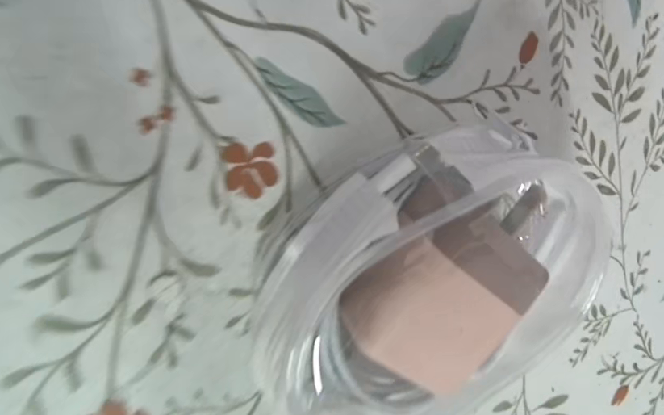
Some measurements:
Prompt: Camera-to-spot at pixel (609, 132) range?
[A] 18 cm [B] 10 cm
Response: [A] 18 cm

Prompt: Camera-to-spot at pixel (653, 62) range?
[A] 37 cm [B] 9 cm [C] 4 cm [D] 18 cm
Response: [D] 18 cm

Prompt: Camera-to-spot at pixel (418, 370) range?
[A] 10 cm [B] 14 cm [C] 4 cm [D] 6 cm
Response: [B] 14 cm

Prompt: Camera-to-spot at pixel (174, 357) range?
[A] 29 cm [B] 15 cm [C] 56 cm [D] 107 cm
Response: [B] 15 cm

